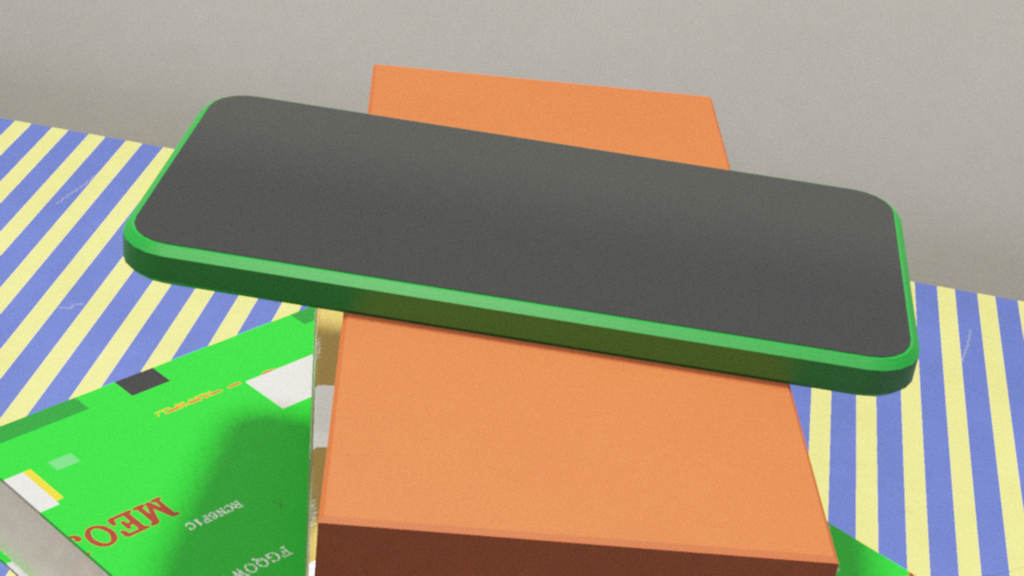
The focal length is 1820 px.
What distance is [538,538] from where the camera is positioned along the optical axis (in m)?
0.281

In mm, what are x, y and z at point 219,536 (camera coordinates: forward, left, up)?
(393, 63, -54)

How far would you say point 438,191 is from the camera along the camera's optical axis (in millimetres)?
359

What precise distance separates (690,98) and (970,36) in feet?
0.913

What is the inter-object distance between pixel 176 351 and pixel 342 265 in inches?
10.87

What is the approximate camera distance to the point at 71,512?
1.295 ft

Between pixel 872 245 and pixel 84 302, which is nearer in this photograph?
pixel 872 245

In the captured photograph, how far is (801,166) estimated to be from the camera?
0.713 m

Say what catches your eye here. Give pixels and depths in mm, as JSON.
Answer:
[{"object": "phone", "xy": [534, 243], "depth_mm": 345}]

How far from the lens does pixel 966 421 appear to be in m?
0.611

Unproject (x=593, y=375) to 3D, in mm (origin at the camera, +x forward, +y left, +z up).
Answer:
(322, -14, -16)

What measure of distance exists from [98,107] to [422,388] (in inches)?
18.72

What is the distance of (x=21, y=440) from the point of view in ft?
1.362

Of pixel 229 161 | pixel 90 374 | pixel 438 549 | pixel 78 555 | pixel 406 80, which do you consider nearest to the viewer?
pixel 438 549

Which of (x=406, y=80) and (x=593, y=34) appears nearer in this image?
(x=406, y=80)

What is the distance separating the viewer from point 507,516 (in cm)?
28.4

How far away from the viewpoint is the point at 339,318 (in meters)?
0.424

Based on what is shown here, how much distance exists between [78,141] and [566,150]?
381mm
